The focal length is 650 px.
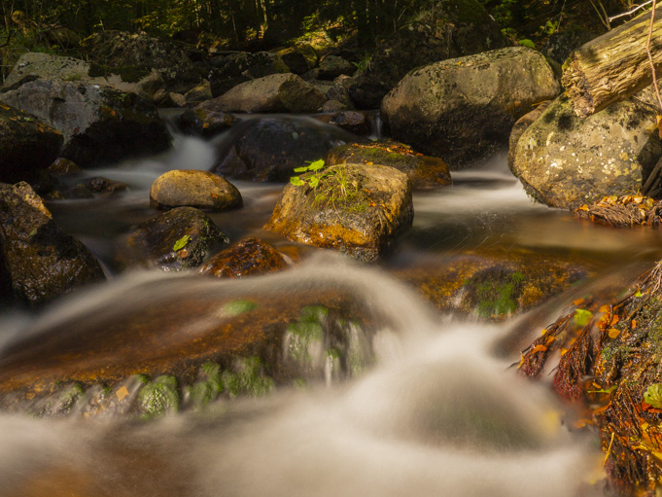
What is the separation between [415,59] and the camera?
13.5m

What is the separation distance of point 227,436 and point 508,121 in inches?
264

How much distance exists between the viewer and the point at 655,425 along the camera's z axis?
323 cm

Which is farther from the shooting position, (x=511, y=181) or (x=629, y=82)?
(x=511, y=181)

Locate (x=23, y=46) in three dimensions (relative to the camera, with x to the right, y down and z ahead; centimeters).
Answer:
(-664, -440, 1367)

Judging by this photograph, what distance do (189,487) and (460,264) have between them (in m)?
3.00

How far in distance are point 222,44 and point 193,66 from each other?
25.4 feet

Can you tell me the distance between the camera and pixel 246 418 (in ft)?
13.4

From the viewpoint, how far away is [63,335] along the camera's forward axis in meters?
5.02

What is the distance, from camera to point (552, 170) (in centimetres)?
684

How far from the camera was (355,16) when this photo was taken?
19.5m

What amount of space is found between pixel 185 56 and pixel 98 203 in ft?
36.7

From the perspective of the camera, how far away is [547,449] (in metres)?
3.59

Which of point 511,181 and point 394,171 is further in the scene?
point 511,181

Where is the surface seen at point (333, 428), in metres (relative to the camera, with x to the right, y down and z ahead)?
(0.02, 1.07, 4.12)

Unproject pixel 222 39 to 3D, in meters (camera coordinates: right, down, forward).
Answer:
(-4.54, -8.76, 26.39)

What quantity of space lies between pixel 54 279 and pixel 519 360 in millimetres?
3787

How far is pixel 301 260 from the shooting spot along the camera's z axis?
18.9 feet

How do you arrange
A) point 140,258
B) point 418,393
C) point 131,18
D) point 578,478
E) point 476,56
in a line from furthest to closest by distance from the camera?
point 131,18 → point 476,56 → point 140,258 → point 418,393 → point 578,478

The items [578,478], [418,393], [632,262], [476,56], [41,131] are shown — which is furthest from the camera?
[476,56]

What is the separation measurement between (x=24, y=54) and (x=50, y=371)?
948 cm

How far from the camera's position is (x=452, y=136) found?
30.3ft

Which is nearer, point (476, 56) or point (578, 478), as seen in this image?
point (578, 478)
